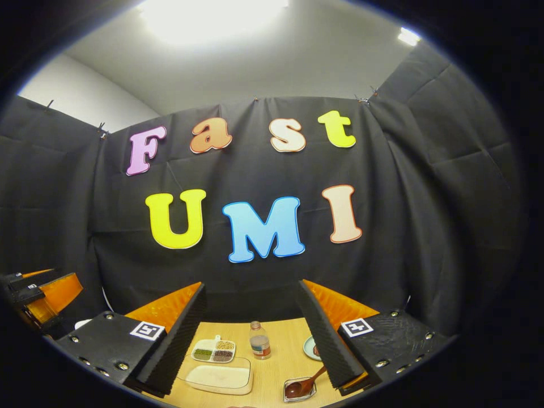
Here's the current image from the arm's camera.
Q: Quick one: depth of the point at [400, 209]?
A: Around 75.3 centimeters.
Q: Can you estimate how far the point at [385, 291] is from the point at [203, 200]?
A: Around 103.6 centimeters.
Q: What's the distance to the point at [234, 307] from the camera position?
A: Around 73.4 centimeters.
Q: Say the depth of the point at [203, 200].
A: Around 80.0 centimeters.
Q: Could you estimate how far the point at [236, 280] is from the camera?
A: Around 75.6 centimeters.
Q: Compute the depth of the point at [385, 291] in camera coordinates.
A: Around 67.8 centimeters.
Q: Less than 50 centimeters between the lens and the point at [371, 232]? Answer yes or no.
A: No.
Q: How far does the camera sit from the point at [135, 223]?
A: Around 73.9 centimeters.
